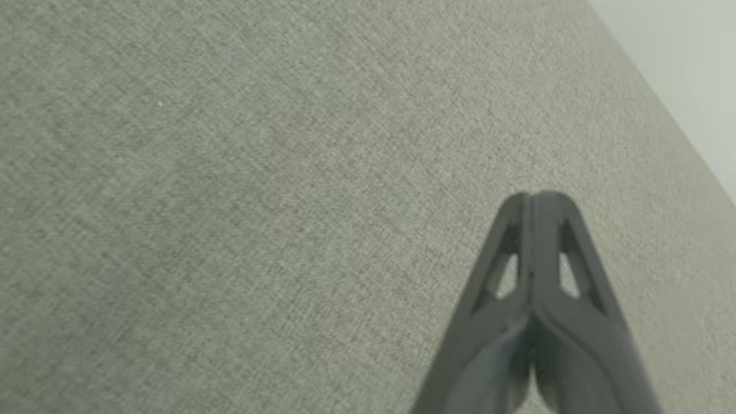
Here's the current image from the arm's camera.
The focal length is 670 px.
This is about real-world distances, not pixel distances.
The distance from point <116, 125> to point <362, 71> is 76 mm.
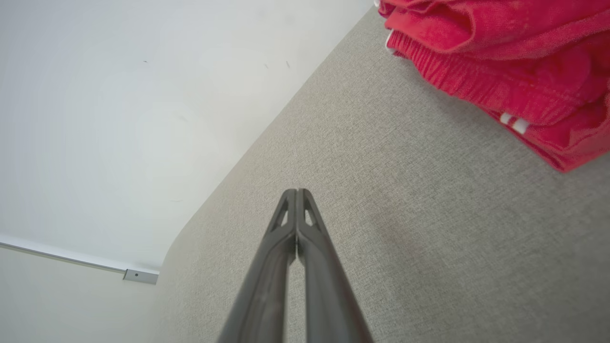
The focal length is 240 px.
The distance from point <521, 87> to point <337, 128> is 152 mm.
